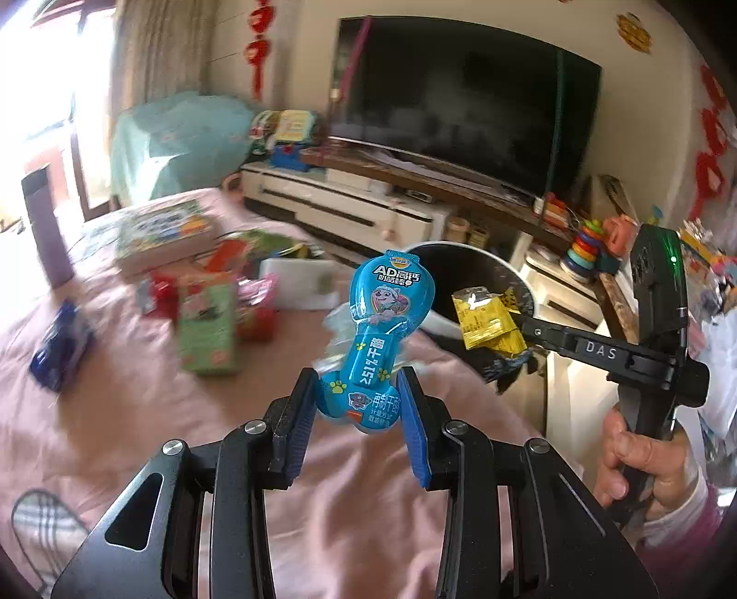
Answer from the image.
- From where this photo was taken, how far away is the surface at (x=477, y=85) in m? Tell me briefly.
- From where the picture was taken, the surface at (x=477, y=85) is about 0.804 meters away.
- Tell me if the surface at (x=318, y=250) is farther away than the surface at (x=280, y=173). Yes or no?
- no
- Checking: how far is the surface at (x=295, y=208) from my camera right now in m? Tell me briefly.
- The z-distance from the camera to the surface at (x=295, y=208) is 1.375 meters.
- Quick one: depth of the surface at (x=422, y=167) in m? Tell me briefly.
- In camera coordinates, the surface at (x=422, y=167) has a depth of 1.049 meters.
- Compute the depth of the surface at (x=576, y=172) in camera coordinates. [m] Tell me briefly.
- The estimated depth of the surface at (x=576, y=172) from the camera is 0.764 meters.
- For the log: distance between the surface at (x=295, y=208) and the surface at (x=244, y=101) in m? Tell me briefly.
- The surface at (x=295, y=208) and the surface at (x=244, y=101) are 1.004 meters apart.
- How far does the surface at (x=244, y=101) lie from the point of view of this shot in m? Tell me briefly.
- In this image, the depth of the surface at (x=244, y=101) is roughly 1.475 meters.
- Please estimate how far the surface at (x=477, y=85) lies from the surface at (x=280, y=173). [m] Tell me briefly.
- The real-world distance between the surface at (x=477, y=85) and the surface at (x=280, y=173) is approximately 1.036 meters.
